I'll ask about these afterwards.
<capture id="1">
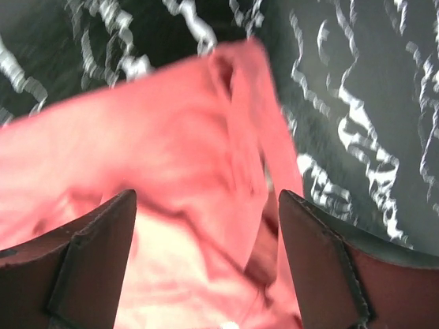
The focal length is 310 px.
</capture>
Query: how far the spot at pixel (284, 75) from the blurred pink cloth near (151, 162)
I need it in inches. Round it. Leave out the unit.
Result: 5
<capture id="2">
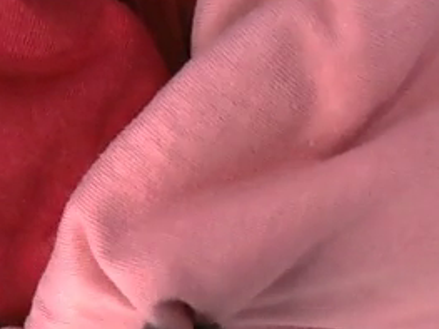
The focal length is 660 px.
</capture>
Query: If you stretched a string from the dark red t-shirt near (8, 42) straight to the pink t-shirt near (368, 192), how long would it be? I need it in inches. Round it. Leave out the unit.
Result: 3
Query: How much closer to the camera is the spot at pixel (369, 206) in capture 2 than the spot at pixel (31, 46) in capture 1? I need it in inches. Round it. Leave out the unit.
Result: 4
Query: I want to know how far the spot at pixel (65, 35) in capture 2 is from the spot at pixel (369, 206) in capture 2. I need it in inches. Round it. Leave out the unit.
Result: 3
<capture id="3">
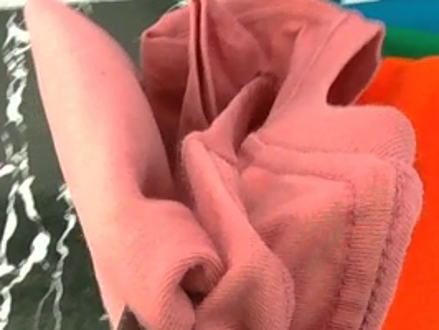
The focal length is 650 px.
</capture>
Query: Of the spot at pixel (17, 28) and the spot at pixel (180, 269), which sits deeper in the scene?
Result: spot at pixel (17, 28)
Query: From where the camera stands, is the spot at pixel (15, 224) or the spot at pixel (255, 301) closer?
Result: spot at pixel (255, 301)
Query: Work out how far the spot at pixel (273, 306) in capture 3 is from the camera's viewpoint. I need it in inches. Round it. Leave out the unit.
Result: 4
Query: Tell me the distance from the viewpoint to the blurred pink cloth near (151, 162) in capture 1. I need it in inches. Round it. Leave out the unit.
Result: 10
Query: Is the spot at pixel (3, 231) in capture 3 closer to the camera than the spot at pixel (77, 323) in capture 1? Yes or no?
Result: no
